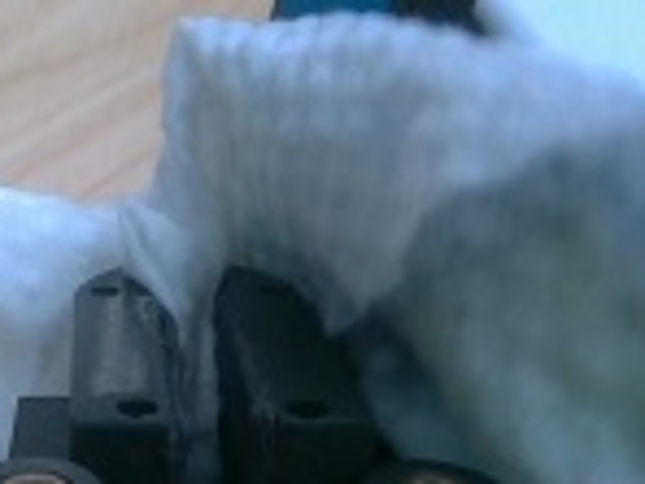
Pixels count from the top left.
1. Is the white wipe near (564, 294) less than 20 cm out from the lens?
yep
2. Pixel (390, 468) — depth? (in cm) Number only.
7.7
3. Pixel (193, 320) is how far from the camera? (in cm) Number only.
9.7
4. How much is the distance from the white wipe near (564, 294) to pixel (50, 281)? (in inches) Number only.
2.0
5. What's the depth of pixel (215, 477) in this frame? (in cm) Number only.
9.0
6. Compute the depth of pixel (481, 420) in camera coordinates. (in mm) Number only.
86
